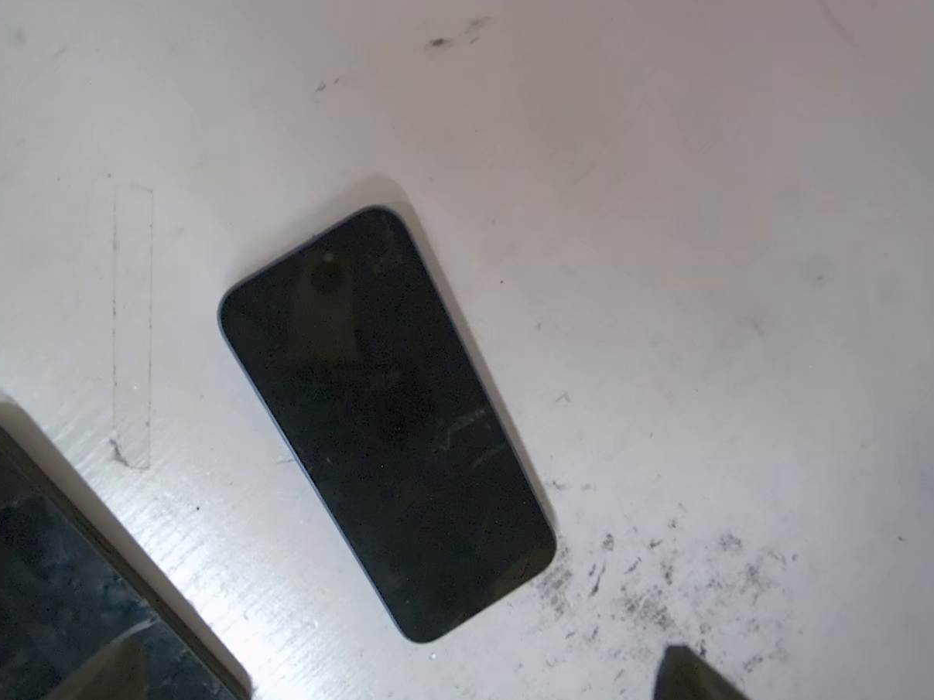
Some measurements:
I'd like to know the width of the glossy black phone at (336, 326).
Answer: Looks like 2.8 inches.
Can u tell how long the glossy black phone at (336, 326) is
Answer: It's about 5.7 inches long.
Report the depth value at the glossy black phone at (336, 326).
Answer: Depth: 7.1 inches.
